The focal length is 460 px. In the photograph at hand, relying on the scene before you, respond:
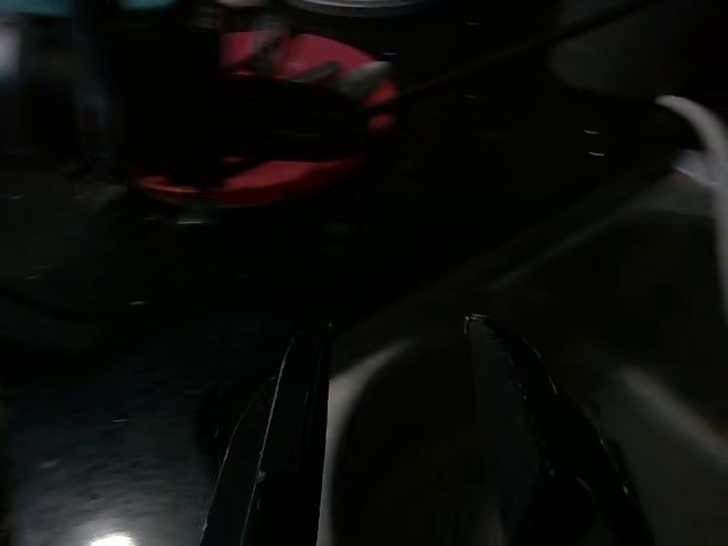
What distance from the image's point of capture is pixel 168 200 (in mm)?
263

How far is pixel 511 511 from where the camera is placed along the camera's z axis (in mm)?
71

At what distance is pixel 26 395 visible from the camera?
7.93 inches

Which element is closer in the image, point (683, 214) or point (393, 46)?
point (683, 214)

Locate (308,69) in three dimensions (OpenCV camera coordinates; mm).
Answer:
(-42, -149, 355)

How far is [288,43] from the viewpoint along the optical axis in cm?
37.6

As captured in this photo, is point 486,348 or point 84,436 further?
point 84,436

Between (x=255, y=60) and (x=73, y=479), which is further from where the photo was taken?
(x=255, y=60)

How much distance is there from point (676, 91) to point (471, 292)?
0.792 ft

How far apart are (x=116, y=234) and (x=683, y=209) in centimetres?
37.0

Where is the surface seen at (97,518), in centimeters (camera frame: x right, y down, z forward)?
(-9.9, 9.5, 17.0)

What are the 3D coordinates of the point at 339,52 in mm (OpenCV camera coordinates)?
(-19, -168, 367)

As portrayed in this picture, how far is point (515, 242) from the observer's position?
0.276m

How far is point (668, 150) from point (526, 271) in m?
0.155

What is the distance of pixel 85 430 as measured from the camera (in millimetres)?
191

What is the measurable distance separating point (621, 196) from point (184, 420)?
0.298 metres

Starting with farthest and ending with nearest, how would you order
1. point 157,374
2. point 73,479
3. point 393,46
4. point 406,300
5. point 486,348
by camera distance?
point 393,46 → point 406,300 → point 157,374 → point 73,479 → point 486,348

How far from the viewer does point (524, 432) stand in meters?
0.072

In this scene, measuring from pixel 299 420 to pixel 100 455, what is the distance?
15.7 centimetres

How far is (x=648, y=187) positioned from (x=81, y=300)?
359 mm

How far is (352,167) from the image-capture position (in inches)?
11.73

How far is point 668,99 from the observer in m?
0.351

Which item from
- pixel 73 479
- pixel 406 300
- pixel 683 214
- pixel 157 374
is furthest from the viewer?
pixel 683 214
